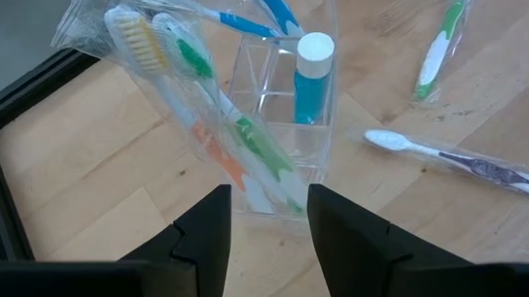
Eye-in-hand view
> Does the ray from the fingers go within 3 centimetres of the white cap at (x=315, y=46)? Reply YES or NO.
NO.
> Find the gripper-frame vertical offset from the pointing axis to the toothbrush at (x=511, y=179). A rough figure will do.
5 centimetres down.
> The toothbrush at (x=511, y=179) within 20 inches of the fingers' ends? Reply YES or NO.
YES.
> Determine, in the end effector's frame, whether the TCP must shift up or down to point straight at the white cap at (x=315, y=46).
Up.
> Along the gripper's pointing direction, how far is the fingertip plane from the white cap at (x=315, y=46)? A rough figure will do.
Approx. 11 centimetres.
